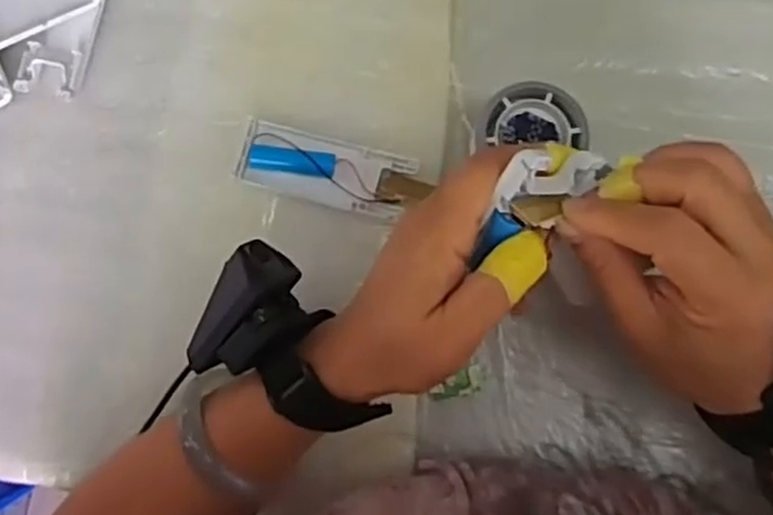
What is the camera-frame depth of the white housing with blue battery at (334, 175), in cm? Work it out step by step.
Edge pixels: (243, 147), (425, 194)
Physical span parallel to the image plane ≈ 11.0 cm
Span in the image = √((425 - 243)² + (194 - 147)²) = 188 px
Focal length ≈ 740 px
Depth = focal length · physical span / span in the image = 740 · 11.0 / 188 = 43.3 cm
